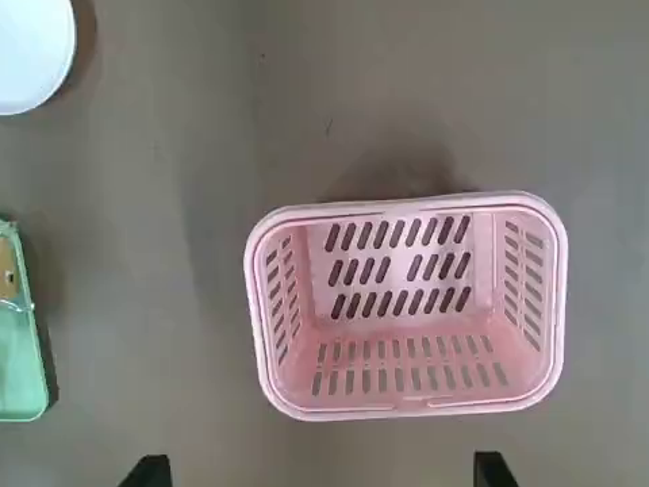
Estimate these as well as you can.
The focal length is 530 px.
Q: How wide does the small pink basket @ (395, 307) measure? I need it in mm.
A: 273 mm
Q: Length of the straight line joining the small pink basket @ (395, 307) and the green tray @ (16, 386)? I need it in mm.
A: 491 mm
